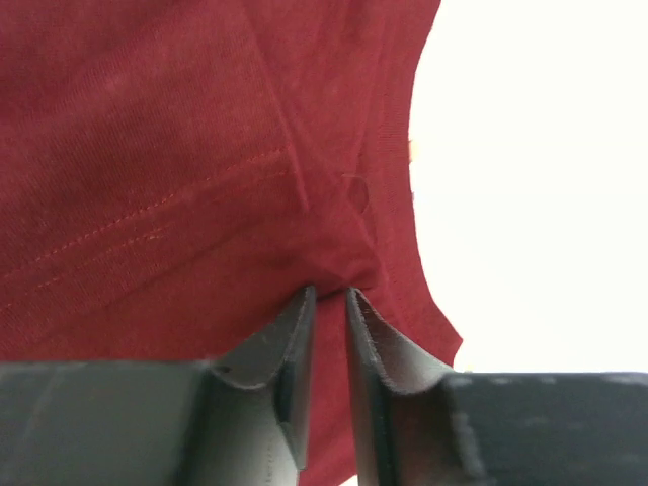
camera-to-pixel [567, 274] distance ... 23.7 cm
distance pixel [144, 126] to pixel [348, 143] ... 6.6 cm
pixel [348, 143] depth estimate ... 14.0 cm
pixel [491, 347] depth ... 22.4 cm
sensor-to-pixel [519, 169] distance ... 18.9 cm
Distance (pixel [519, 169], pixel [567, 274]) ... 8.9 cm
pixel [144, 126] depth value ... 10.4 cm
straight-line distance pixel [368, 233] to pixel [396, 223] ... 1.7 cm
